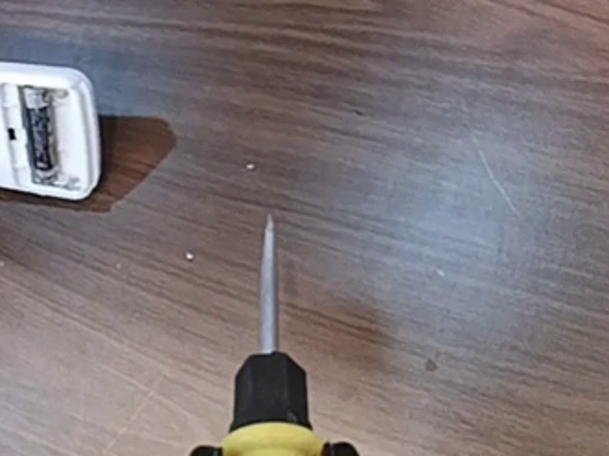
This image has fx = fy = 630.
**Question:** what depth is the surface at (451, 276) at
Give it in cm.
**Answer:** Approximately 22.9 centimeters.

**Question:** which of the surface at (374, 296) and the surface at (240, 449) does the camera see from farther away
**Answer:** The surface at (374, 296) sits farther back.

**Question:** At what distance from the camera does the surface at (127, 208) appear? Give it in cm.
**Answer:** It's 24.8 centimeters away.

**Question:** Distance from camera to the surface at (525, 339): does it exceed 50 centimeters? (Y/N)
**Answer:** N

